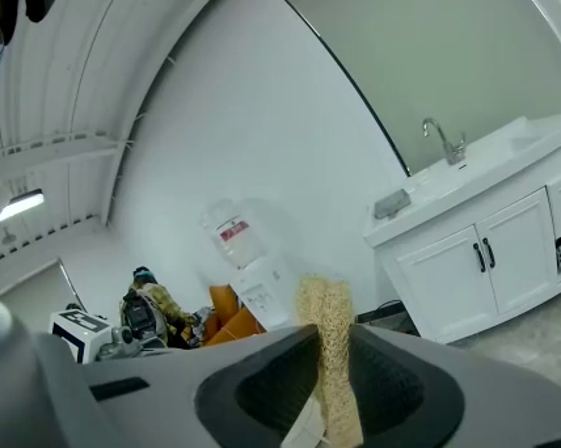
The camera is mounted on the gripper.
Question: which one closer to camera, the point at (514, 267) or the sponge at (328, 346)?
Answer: The sponge at (328, 346) is closer.

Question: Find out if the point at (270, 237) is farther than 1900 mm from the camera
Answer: no

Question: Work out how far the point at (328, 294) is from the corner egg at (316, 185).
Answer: No corner egg in view, so I can't say.

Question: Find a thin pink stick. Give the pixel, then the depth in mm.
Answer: I don't see any thin pink stick in this image.

